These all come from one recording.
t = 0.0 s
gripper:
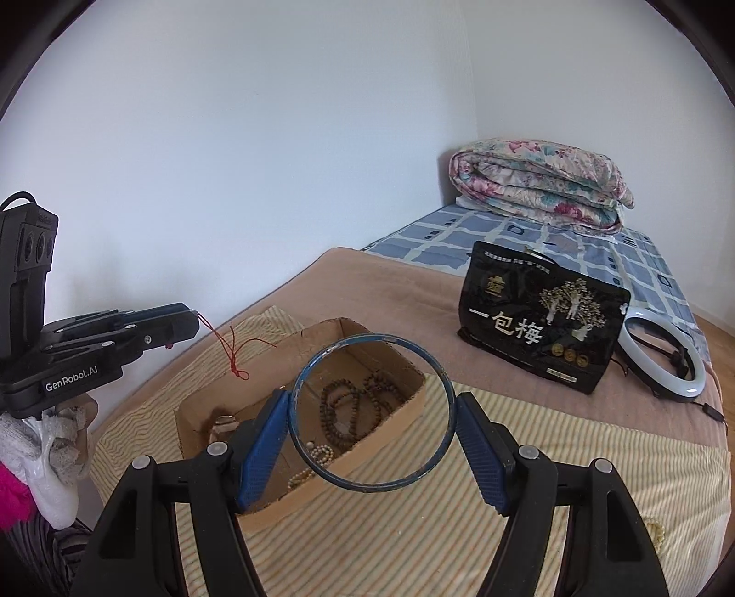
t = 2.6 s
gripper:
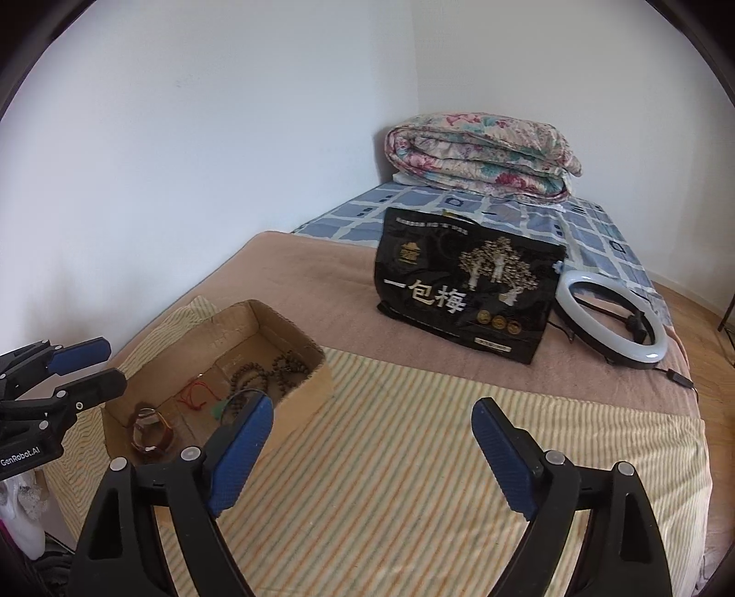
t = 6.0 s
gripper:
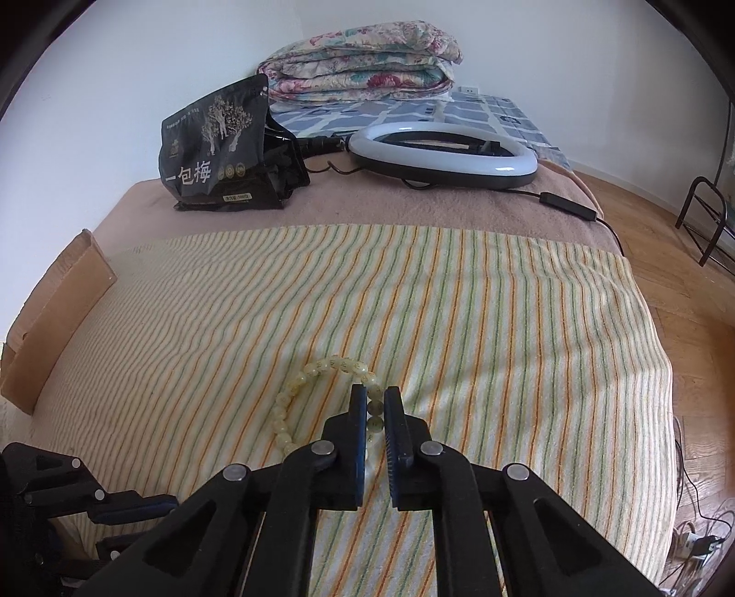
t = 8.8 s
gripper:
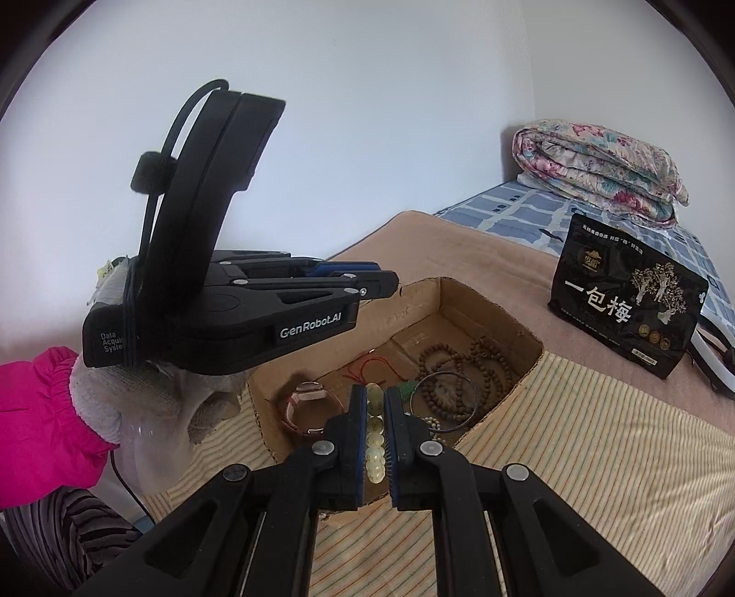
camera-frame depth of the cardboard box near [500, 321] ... 28.8 cm
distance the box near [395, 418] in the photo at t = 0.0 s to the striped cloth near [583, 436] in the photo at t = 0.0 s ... 23.9 cm
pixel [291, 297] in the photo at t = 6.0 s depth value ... 18.5 cm
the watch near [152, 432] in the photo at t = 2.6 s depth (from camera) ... 24.8 cm
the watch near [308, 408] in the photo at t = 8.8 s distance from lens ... 28.2 cm
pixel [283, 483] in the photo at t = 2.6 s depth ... 22.8 cm
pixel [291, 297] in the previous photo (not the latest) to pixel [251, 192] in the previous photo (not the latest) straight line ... 16.8 cm
